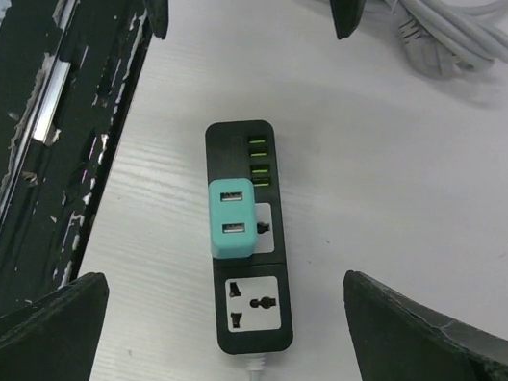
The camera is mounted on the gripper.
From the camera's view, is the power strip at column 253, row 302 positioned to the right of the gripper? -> yes
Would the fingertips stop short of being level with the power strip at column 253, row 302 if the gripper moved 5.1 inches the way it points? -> no
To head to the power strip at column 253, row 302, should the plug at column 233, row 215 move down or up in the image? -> down
